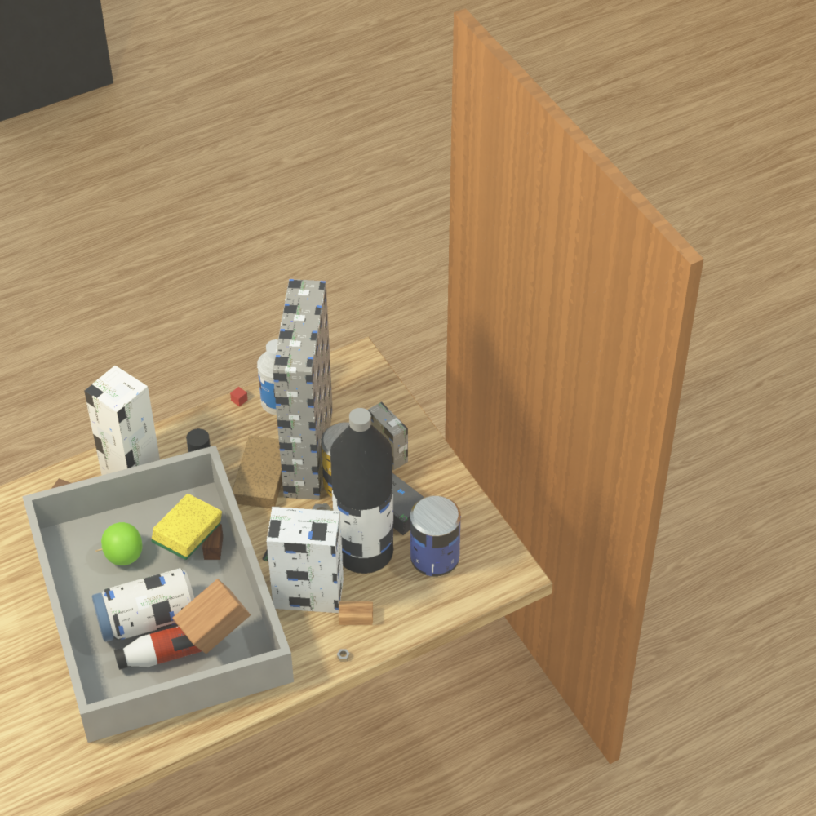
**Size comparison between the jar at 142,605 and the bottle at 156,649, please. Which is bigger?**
jar

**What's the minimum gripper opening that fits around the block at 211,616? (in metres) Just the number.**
0.09

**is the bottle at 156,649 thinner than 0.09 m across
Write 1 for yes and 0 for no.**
1

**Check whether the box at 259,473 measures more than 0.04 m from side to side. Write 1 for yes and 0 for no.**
1

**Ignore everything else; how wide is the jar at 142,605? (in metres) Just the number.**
0.07

